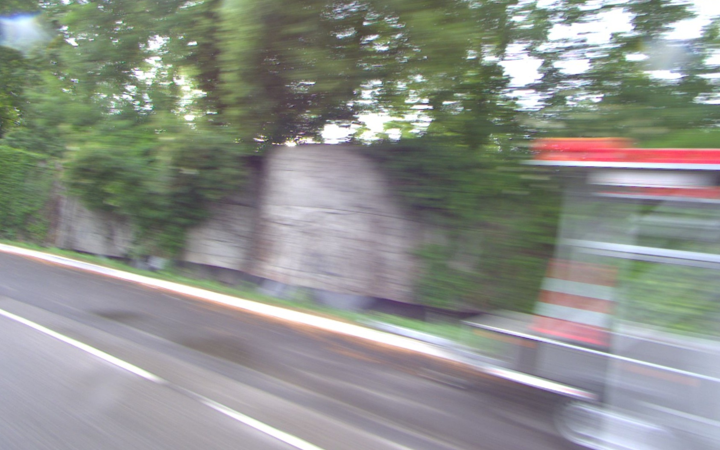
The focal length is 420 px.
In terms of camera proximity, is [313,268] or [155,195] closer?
[313,268]

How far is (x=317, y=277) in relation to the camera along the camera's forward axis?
32.6 ft

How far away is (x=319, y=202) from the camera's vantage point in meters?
10.1

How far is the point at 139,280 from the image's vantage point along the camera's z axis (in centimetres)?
1003

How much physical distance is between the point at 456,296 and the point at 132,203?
29.6ft

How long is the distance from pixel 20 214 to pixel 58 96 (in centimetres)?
606

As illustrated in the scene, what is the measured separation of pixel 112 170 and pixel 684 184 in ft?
39.8

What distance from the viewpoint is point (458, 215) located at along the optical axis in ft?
34.2

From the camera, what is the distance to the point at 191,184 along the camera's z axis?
38.7ft

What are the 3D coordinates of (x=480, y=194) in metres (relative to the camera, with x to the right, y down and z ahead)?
(2.92, -0.71, 10.40)

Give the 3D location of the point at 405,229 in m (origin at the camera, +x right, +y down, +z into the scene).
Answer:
(1.08, 0.12, 10.23)

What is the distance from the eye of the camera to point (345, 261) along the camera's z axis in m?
9.87

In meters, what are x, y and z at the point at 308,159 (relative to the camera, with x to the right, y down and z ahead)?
(-1.26, -1.53, 10.35)

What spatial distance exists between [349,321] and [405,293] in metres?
2.82

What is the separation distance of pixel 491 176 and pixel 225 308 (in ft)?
22.5

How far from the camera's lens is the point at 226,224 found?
40.5ft

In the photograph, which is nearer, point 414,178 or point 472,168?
point 414,178

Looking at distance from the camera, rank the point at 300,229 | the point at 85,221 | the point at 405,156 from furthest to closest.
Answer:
1. the point at 85,221
2. the point at 300,229
3. the point at 405,156

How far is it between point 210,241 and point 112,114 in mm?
7336

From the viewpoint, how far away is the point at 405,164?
9376 millimetres

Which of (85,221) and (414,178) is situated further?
(85,221)

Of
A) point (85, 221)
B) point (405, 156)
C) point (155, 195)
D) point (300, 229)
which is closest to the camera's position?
point (405, 156)

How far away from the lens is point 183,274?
38.0 ft
